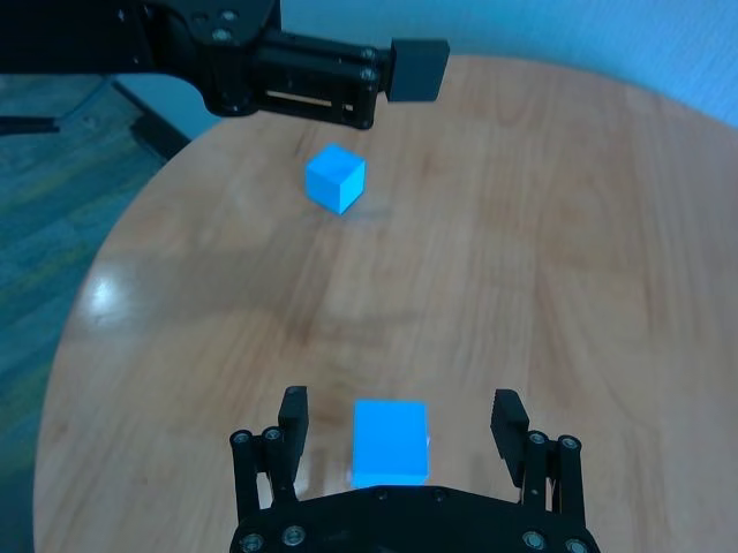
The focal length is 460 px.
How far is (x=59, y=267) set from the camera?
1118 millimetres

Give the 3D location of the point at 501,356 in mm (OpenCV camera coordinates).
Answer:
(80, 47, 275)

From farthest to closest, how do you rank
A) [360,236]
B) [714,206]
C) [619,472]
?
[714,206]
[360,236]
[619,472]

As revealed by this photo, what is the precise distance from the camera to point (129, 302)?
279 mm

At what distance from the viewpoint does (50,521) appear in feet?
0.700

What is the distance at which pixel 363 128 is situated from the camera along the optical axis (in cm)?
14.6

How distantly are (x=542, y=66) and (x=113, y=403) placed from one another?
46.5cm

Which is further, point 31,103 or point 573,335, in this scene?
point 31,103

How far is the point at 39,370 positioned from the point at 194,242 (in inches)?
36.71

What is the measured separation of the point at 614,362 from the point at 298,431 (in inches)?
8.39

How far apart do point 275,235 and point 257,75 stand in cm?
18.5

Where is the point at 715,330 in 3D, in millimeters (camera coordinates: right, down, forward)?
(226, 33, 293)

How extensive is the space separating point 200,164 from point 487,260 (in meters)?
0.225

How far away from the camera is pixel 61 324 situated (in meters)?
1.043

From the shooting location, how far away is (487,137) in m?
0.383

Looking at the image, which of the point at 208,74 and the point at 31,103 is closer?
the point at 208,74

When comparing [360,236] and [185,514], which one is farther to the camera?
[360,236]

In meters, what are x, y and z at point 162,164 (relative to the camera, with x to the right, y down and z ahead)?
(-0.605, -0.336, 1.323)

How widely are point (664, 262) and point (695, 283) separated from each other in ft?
0.079

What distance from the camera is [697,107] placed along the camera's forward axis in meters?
0.422

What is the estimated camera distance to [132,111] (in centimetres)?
143.0

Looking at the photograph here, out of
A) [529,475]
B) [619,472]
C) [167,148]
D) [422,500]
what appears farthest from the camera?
[167,148]

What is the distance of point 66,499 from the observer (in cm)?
21.9
